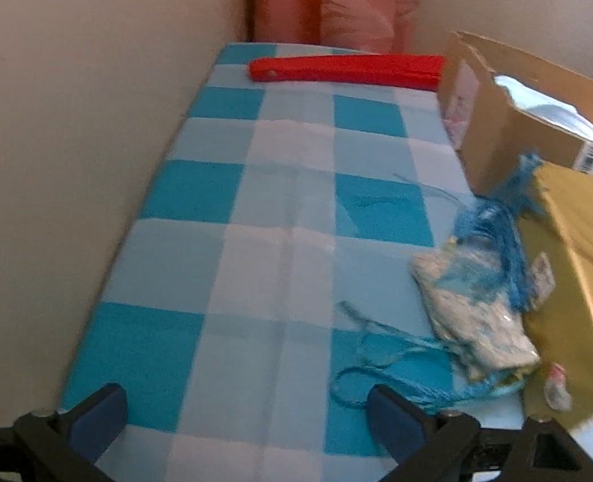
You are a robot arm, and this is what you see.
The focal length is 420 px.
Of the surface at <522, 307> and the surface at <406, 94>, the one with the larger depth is the surface at <406, 94>.
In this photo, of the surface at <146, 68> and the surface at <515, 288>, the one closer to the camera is the surface at <515, 288>.
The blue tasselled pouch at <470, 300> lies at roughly 17 centimeters from the camera.
